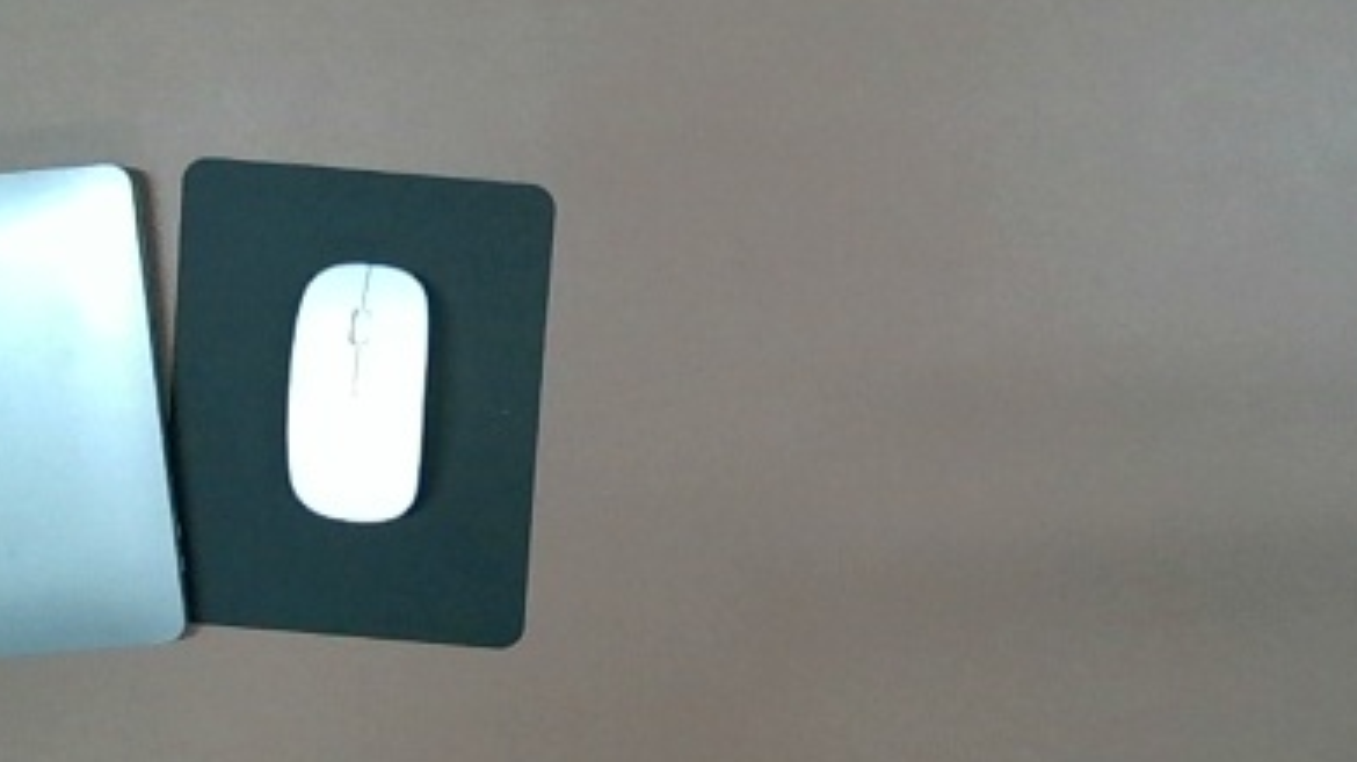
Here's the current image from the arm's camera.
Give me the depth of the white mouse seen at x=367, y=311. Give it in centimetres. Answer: about 58.4 centimetres
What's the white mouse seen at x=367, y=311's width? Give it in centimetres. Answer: about 5.8 centimetres
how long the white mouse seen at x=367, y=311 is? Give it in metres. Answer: about 0.113 metres
